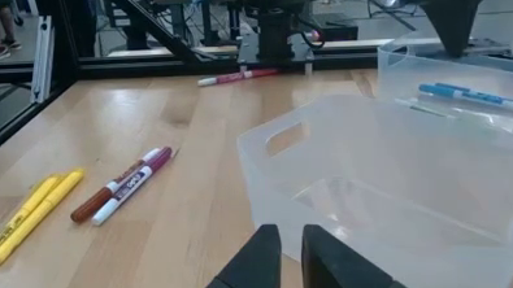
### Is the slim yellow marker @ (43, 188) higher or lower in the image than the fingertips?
Higher.

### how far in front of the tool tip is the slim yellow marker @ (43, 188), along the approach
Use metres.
0.278 m.

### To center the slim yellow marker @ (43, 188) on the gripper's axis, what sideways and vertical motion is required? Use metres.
Left by 0.210 m / down by 0.090 m.

